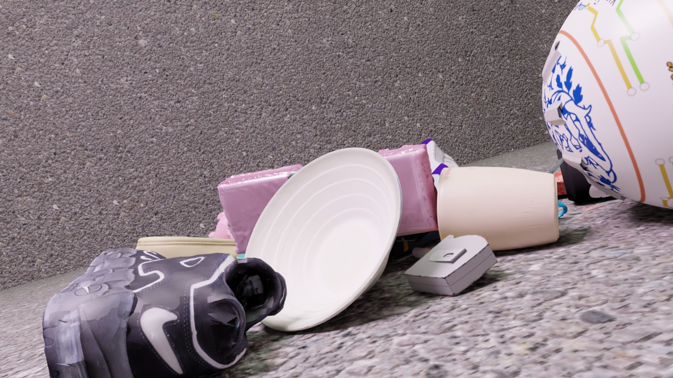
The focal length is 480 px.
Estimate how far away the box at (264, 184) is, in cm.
54.5
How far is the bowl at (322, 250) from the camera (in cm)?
43.5
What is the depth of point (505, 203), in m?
0.436
